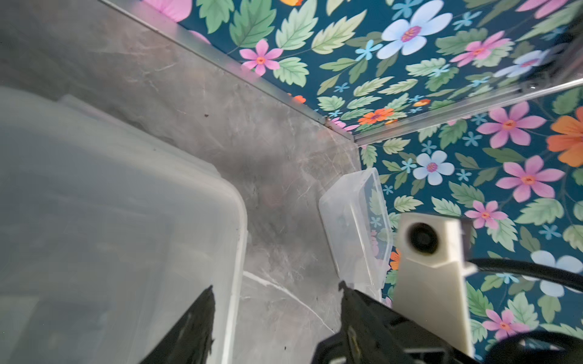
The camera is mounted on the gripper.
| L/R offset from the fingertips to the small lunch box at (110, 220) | Left by 0.114 meters. |
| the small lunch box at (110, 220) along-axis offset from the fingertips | 0.048 meters. |
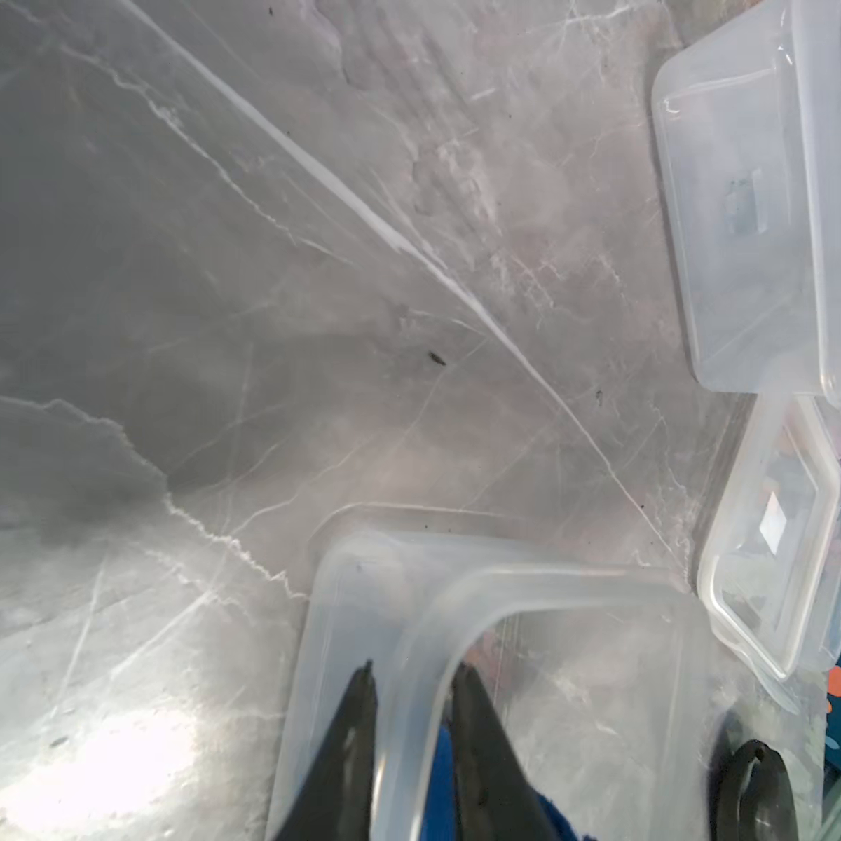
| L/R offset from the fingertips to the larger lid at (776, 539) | Right by 0.255 meters. |
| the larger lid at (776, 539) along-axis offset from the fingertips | 0.204 meters. |
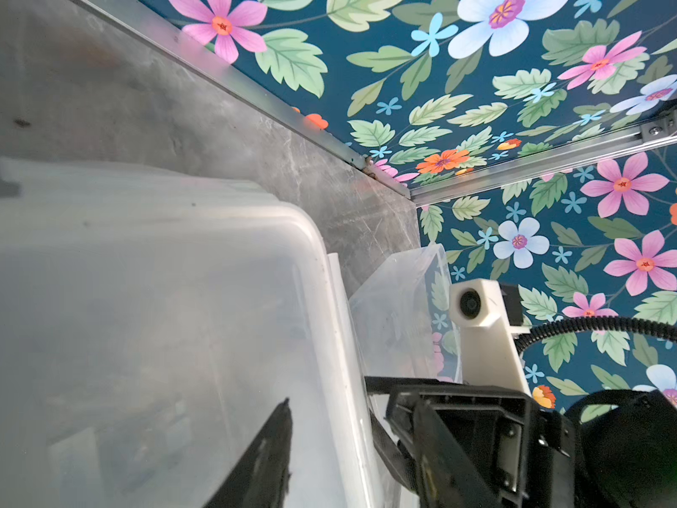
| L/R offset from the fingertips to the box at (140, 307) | Left by 0.095 meters. |
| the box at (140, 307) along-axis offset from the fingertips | 0.039 meters. |
